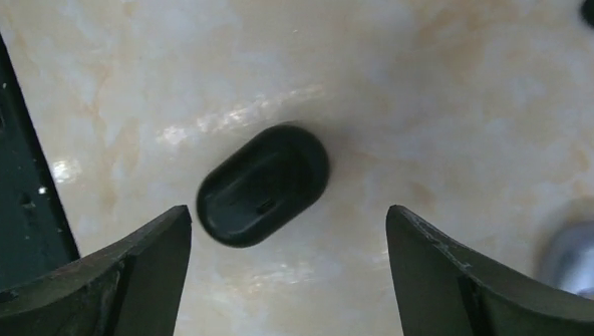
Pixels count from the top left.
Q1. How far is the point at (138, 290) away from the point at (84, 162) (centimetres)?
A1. 14.6 centimetres

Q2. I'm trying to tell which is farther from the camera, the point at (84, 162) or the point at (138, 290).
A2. The point at (84, 162)

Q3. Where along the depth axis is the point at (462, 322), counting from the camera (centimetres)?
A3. 8.3 centimetres

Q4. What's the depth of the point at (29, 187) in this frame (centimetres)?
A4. 22.7 centimetres

